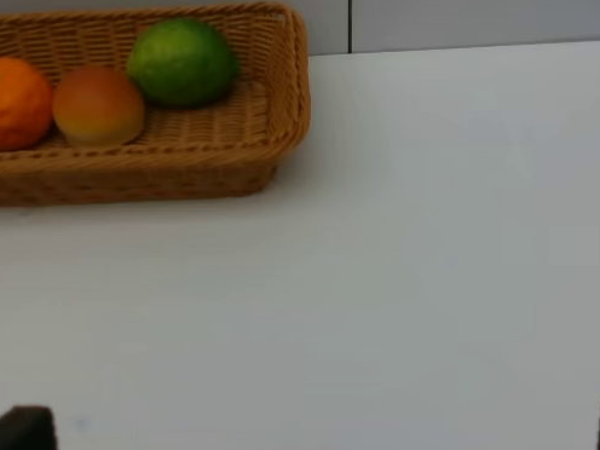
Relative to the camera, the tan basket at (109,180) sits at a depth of 51.3 centimeters.
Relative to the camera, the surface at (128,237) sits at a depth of 52.3 centimeters.
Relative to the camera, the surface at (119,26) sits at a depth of 61.6 centimeters.
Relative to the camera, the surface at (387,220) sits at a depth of 51.8 centimeters.
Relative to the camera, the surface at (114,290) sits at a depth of 48.9 centimeters.
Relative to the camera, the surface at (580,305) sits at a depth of 45.5 centimeters.
